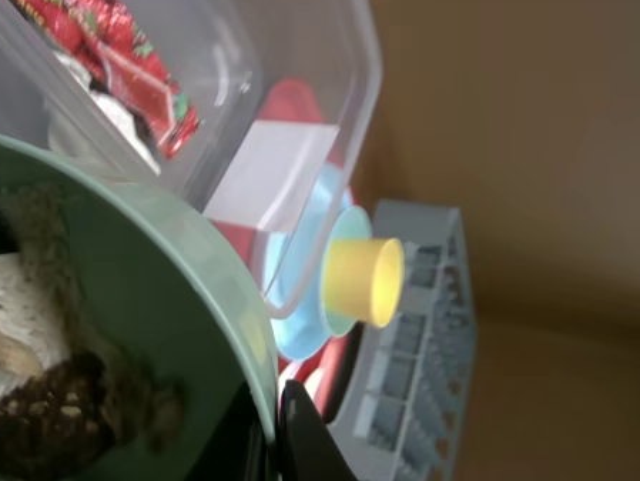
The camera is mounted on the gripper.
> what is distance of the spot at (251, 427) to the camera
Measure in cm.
About 7.0 centimetres.
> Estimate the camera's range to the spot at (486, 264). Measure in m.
0.899 metres.
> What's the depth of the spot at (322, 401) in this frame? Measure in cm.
51.1 centimetres from the camera.
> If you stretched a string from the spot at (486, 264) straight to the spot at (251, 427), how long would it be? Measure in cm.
Looks like 88.9 centimetres.
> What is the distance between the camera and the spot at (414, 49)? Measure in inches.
Roughly 22.6 inches from the viewpoint.
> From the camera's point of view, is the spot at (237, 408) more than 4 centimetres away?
yep
